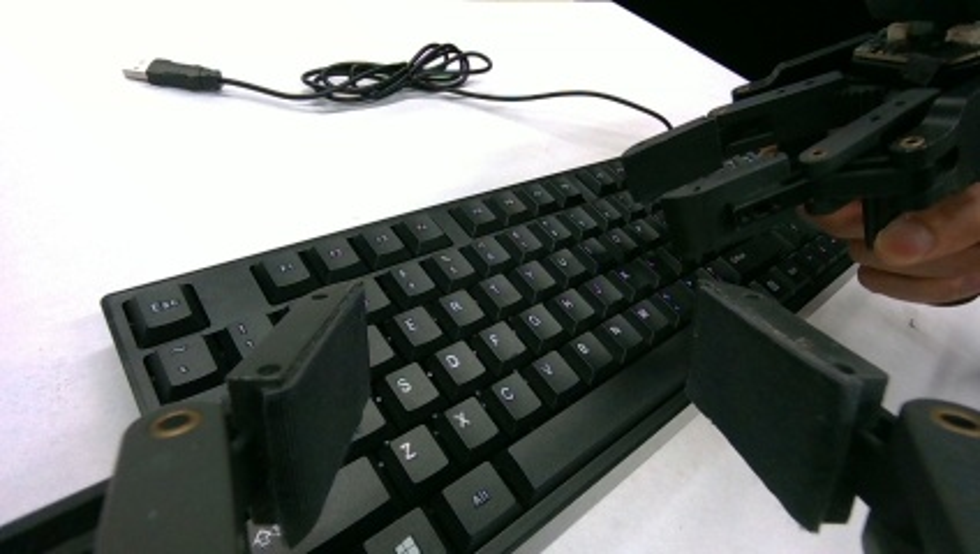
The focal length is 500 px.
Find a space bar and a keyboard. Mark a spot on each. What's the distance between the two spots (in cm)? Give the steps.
Space bar: pixel (542, 458), depth ~ 15.3 cm
Keyboard: pixel (528, 280), depth ~ 20.2 cm
Offset in the image plane ~ 5.4 cm
Depth offset = 20.2 - 15.3 = 4.9 cm
Straight-line distance = sqrt(offset in the image plane**2 + depth offset**2) = sqrt(5.4**2 + 4.9**2) = 7.3 cm
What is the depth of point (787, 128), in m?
0.195
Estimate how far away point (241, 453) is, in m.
0.065
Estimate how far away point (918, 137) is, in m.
0.154
